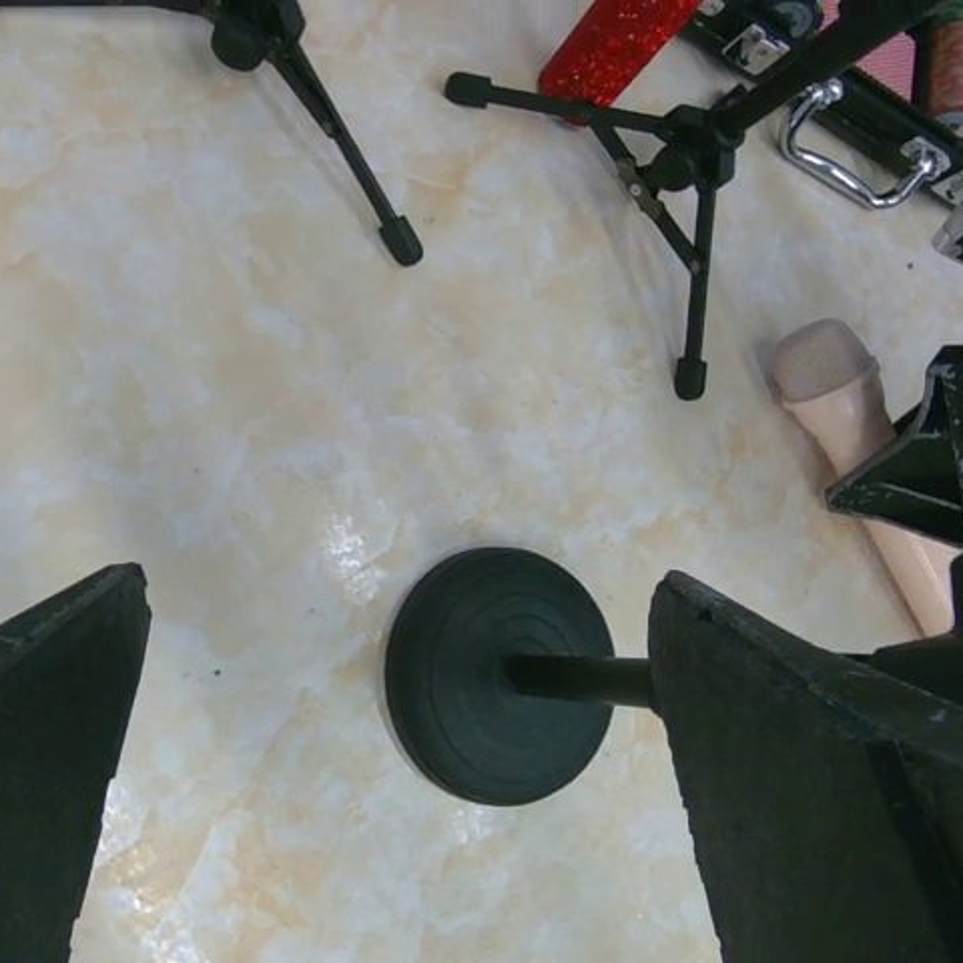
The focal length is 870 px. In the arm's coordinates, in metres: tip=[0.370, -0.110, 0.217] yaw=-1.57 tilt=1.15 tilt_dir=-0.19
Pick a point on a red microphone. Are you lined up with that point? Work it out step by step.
Red microphone: pixel (602, 81)
Where the gripper would land if lowered vertically: (186, 647)
Gap right in the image ≈ 0.177 m
Gap up in the image ≈ 0.275 m
Image right, in the arm's axes = (cos(yaw), sin(yaw)) = (cos(-1.57), sin(-1.57)) = (0.001, -1.000)
Image up, in the arm's axes = (-sin(yaw), cos(yaw)) = (1.000, 0.001)
Move = gap right * image right + gap up * image up = 0.177 * (0.001, -1.000) + 0.275 * (1.000, 0.001) = (0.275, -0.177) m
Target = tip + move = (0.370, -0.110) + (0.275, -0.177) = (0.645, -0.287) m
Distance to move = sqrt(0.275^2 + (-0.177)^2) = 0.327 m
Lined up (within 0.02 m)? 0.327 >= 0.02, so no
